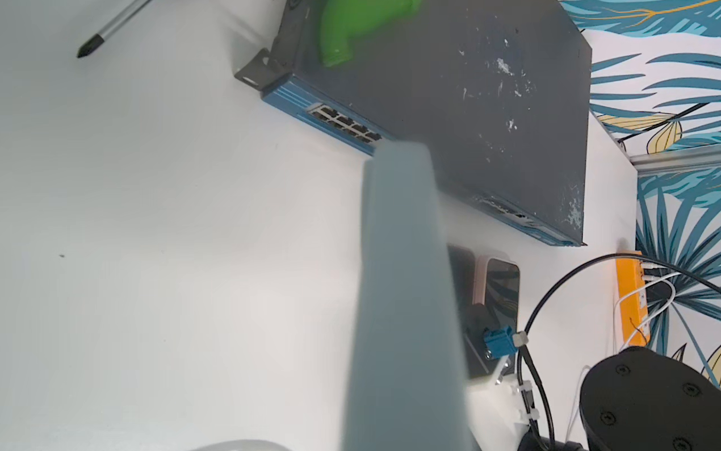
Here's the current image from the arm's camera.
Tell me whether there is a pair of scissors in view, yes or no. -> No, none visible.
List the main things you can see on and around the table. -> Networking box, green curved object, screwdriver-like tool, phone-like device, cables, orange power strip
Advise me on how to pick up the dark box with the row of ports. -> Take the green object off the top first, then lift the box with a firm grip on both sides, keeping it level.
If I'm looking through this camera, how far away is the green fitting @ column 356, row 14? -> 9.5 inches
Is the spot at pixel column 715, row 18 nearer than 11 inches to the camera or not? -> nope
